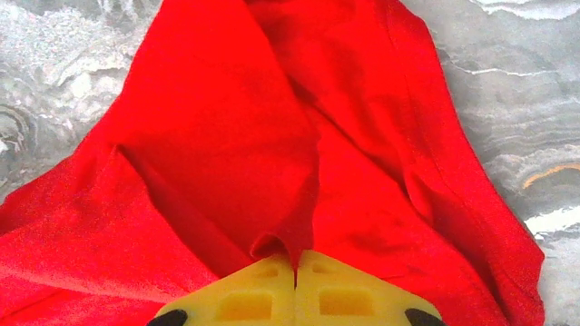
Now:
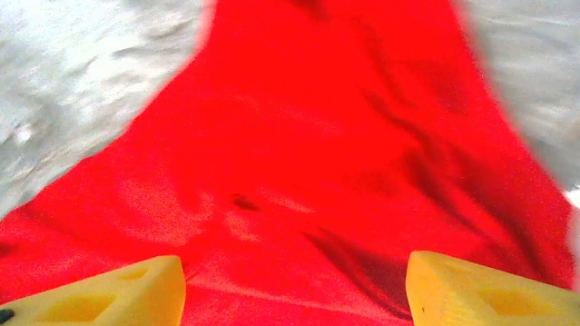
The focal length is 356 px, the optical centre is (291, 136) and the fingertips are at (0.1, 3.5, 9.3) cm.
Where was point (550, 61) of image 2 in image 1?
[520, 112]
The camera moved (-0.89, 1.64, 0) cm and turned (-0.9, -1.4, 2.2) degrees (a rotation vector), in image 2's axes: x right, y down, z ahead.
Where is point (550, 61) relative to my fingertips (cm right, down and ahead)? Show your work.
Same point in image 1: (520, 112)
Lens distortion: small
With the camera's turn undone = (520, 112) rotated by (0.9, 1.4, -2.2) degrees = (532, 97)
Shift in y = 97 − 61 = 36 px
Pixels from centre = 97 − 136 = -39 px
Depth = (focal length × move down − pixels from centre × move ahead) ÷ shift = (356 × 1.64 − (-39) × 0) ÷ 36 = (583.84 − 0) ÷ 36 = 583.84 ÷ 36 = 16.2 cm
Right of the camera ≈ 12.0 cm
Down from the camera ≈ -3.5 cm
Offset = (right, down, depth) − fingertips = (12.0, -3.5, 16.2) − (0.1, 3.5, 9.3) = (11.9, -7.0, 6.9) cm
Would the fingertips close on that exact spot? no
